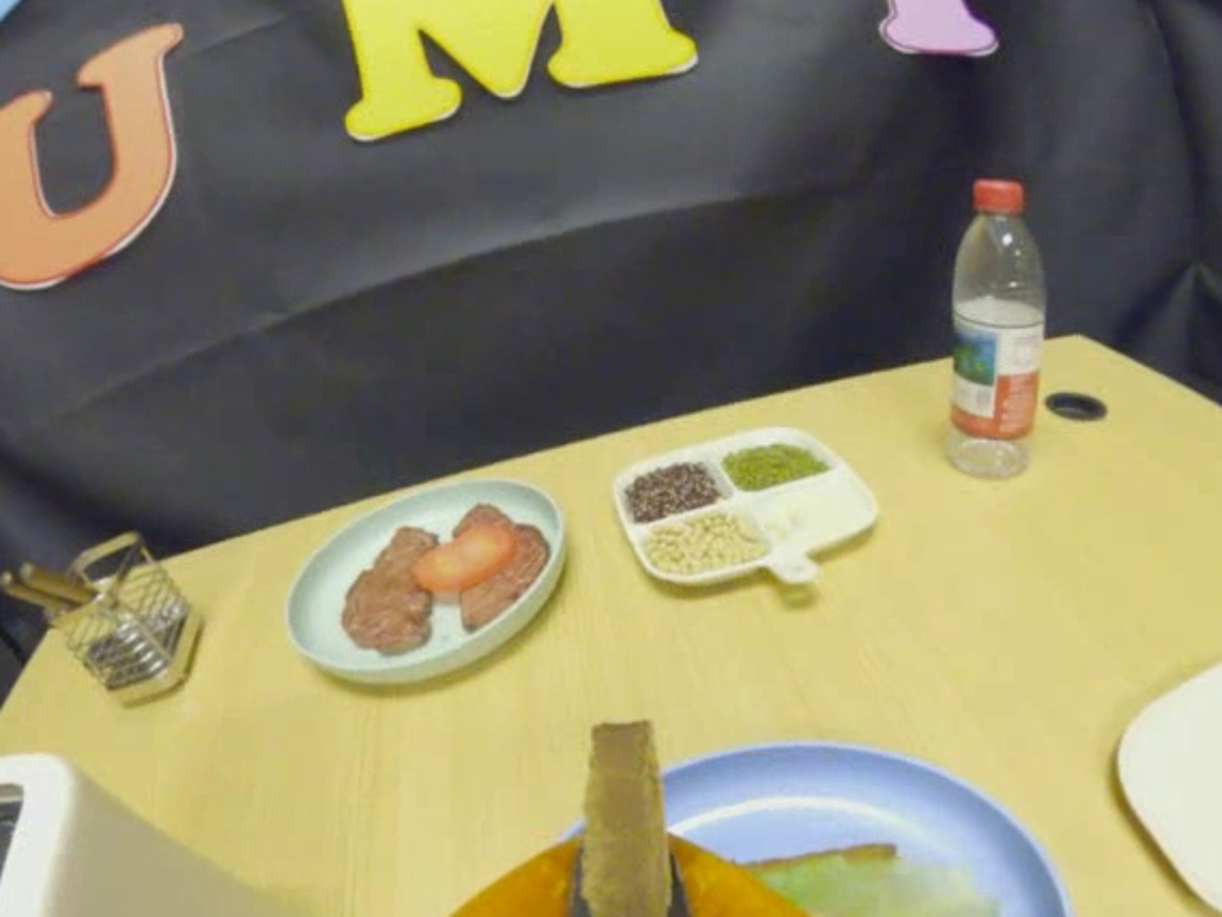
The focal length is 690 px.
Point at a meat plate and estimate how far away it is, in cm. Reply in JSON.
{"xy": [430, 576], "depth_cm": 44.3}
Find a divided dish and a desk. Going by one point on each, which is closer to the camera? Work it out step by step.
Divided dish: pixel (746, 505), depth ≈ 45.6 cm
Desk: pixel (978, 615), depth ≈ 34.5 cm
Comparison: 34.5 < 45.6
Closer: desk
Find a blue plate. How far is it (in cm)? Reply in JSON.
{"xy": [860, 810], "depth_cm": 24.7}
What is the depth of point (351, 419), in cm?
67.4
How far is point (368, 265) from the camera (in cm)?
59.4
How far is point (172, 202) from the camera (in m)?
0.494
